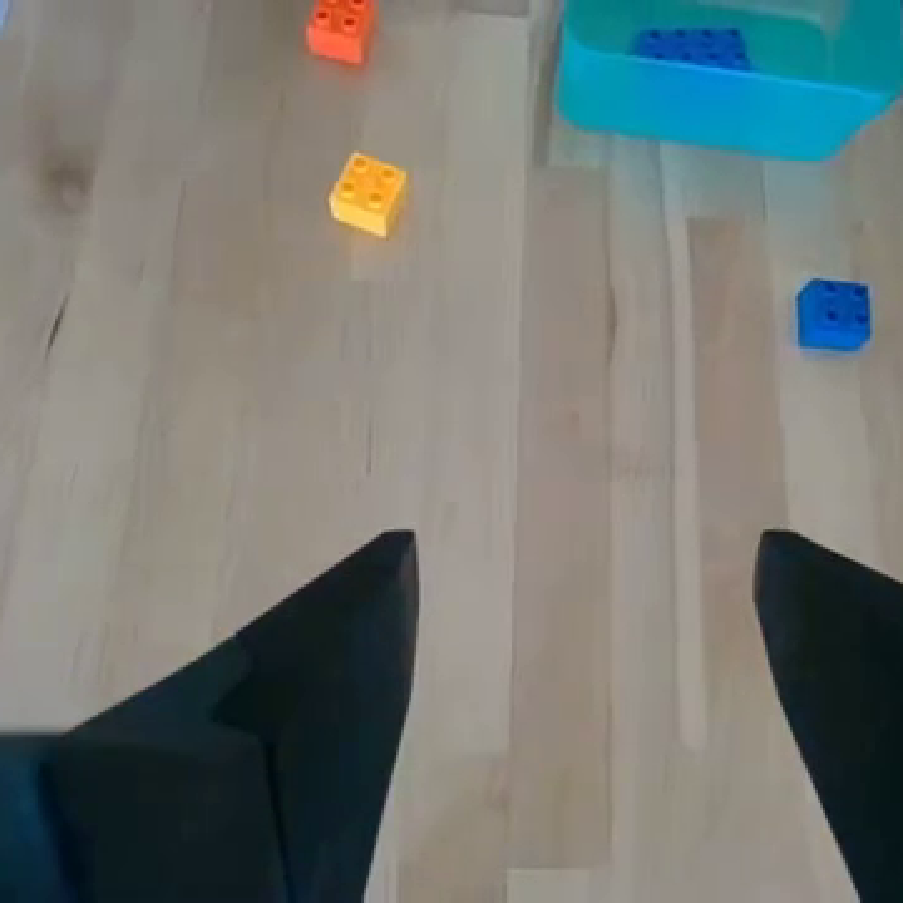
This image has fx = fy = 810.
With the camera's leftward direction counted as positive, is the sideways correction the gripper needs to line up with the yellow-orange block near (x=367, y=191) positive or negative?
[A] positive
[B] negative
A
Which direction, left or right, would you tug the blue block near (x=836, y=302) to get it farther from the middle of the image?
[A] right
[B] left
A
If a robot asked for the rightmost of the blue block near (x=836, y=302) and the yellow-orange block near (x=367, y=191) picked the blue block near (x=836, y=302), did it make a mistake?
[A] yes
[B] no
B
